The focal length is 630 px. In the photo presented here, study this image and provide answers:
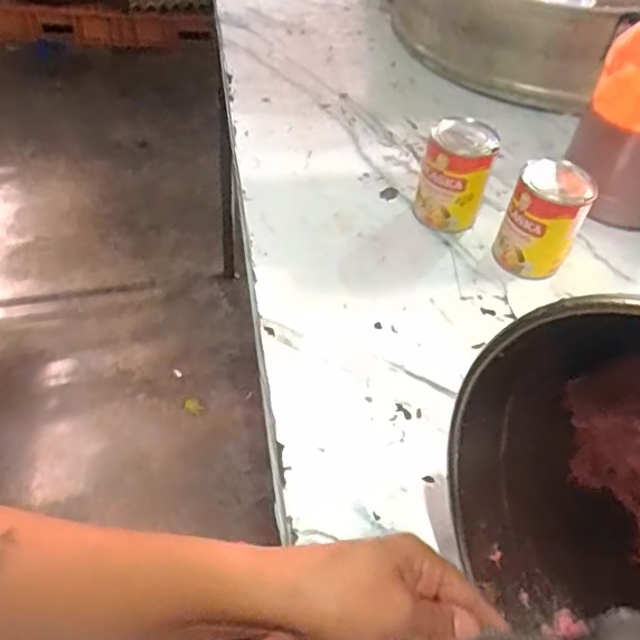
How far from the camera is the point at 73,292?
61.58 inches

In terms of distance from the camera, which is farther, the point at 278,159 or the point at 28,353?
the point at 28,353

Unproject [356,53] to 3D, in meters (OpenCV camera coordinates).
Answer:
(0.057, -0.417, 0.989)

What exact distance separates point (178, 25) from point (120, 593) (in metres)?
2.736

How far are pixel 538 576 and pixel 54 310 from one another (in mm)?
1353

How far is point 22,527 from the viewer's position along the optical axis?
295mm

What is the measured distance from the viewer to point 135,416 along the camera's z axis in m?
1.359

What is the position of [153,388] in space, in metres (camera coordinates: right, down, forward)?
(-0.368, 0.153, 1.403)

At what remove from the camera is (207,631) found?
0.997ft

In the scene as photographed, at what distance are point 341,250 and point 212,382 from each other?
812 mm

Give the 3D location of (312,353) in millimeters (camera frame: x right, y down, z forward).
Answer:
(-7, 30, 579)

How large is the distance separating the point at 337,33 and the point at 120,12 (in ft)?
6.297

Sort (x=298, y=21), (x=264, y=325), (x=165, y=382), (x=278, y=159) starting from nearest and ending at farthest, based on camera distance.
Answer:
(x=264, y=325), (x=278, y=159), (x=298, y=21), (x=165, y=382)

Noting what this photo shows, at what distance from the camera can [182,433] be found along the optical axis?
4.382ft

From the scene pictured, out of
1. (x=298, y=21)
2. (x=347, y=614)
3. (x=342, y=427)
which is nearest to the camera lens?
(x=347, y=614)

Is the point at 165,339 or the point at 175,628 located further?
the point at 165,339

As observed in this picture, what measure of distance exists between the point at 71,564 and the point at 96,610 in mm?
24

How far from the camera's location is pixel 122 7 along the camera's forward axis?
253.7cm

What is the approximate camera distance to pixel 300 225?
0.697 m

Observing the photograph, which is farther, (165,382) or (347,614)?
(165,382)

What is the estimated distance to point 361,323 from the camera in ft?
1.990

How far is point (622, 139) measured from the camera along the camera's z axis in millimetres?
678

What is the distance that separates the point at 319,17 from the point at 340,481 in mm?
904
